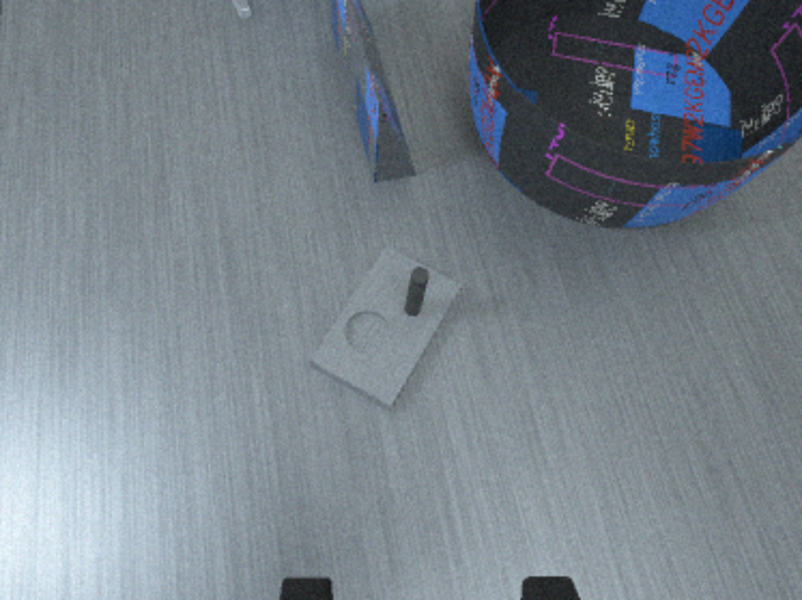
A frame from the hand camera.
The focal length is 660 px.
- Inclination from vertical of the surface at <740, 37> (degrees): 11
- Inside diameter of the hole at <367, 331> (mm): 21
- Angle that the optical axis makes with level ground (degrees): 65
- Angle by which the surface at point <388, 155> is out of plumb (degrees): 0
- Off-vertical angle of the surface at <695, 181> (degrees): 3
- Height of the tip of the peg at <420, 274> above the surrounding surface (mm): 35
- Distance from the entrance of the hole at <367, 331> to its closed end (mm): 4
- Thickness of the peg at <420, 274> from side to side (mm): 8
